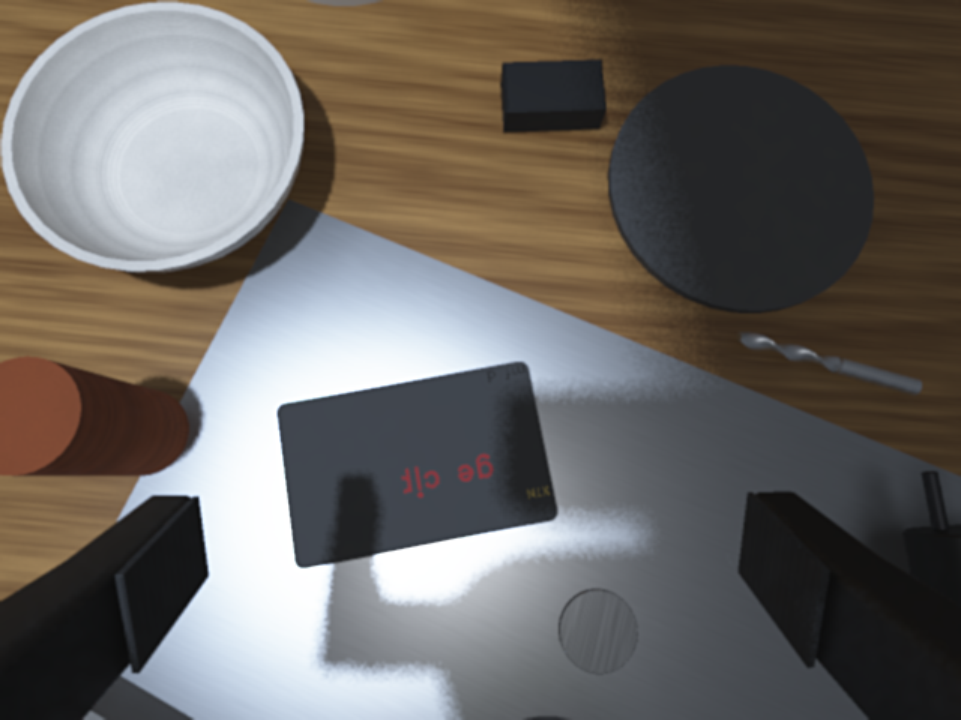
Q1. Work out where to send the fingers, relative to themselves, to reach the coaster at (741, 189). Measure in cm.
A1. Right: 9.7 centimeters / up: 6.2 centimeters / forward: 12.9 centimeters.

Q2. Before approaching the coin at (598, 630), how far must I move horizontally and vertically to be lined up in cm?
A2. Right: 3.9 centimeters / down: 7.3 centimeters.

Q3. what's the forward distance to the card from the fingertips along the gripper's pointing direction
Measure in cm.
A3. Approx. 8.8 centimeters.

Q4. Please give the horizontal and the vertical move that line up the jaws with the cylinder. Measure in cm.
A4. Left: 9.4 centimeters / up: 0.5 centimeters.

